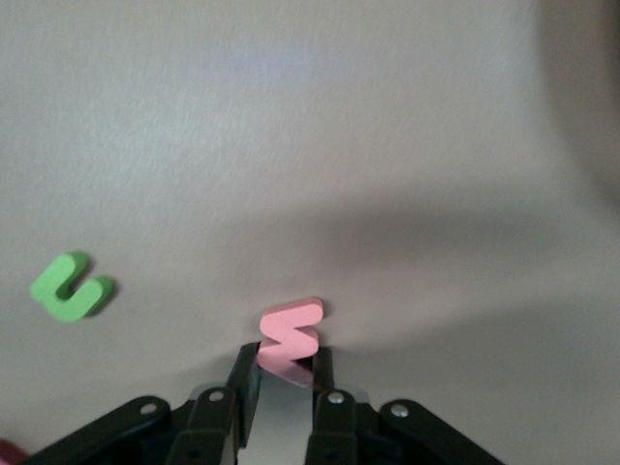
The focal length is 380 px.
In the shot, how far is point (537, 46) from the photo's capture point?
0.445 feet

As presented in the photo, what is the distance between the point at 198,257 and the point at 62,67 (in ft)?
0.297

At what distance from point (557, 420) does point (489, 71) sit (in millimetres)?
146

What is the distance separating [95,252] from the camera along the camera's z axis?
6.10 inches

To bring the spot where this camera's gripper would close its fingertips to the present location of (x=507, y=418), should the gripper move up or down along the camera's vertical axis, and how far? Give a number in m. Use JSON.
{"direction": "down", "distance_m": 0.019}

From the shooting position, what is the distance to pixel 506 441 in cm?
16.0

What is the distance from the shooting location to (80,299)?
14.9cm

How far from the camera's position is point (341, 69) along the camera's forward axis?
0.141 m

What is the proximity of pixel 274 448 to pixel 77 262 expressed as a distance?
115 mm

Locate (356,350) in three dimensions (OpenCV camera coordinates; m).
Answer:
(0.019, 0.049, 0.156)

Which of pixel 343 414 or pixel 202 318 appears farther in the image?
pixel 202 318

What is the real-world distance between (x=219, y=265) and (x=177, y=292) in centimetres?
2.1

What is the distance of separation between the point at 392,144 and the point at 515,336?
0.306 feet

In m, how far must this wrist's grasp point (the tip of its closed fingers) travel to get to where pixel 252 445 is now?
0.037

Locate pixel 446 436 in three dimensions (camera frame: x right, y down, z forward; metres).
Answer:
(0.035, 0.054, 0.099)

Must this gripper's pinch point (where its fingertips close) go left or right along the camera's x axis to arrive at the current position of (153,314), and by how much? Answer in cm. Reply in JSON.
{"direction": "left", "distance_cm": 5.6}

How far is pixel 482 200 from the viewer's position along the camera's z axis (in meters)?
0.145

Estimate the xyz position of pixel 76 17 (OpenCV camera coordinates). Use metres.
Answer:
(-0.090, -0.083, 0.142)

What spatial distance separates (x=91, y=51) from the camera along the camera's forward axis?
143mm

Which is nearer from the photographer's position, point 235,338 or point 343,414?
point 343,414

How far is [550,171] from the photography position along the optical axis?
5.60 inches

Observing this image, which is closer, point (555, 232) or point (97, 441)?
point (97, 441)

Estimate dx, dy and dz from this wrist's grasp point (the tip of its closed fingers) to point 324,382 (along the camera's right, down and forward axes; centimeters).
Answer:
(1.5, -0.9, -3.5)

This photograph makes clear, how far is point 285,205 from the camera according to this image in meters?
0.149

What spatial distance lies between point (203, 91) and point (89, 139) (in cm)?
5.0
